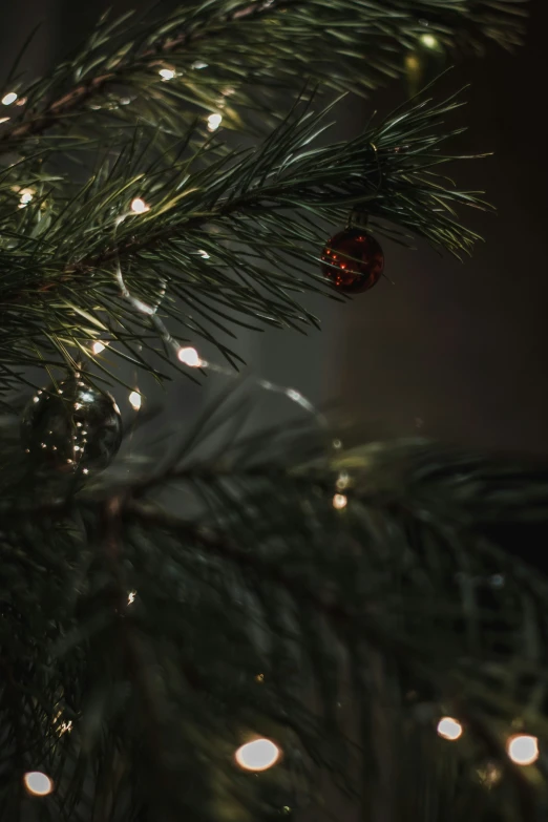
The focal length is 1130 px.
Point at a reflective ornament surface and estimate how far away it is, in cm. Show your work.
Position in the image: (71, 426)
Edge pixels: (21, 422), (122, 430)
Span in pixels = √((122 - 21)² + (430 - 422)²) = 101 px
Real span ≈ 5.7 cm
Distance from the camera = focal length × real span / span in pixels = 1130 × 5.7 / 101 = 63.8 cm
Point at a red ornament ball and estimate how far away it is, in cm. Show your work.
Position in the image: (353, 260)
Edge pixels: (348, 228), (357, 293)
Span in pixels = √((357 - 348)² + (293 - 228)²) = 66 px
Real span ≈ 4.3 cm
Distance from the camera = focal length × real span / span in pixels = 1130 × 4.3 / 66 = 73.6 cm
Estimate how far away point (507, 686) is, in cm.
44.9
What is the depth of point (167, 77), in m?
0.78
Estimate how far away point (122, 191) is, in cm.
63.9
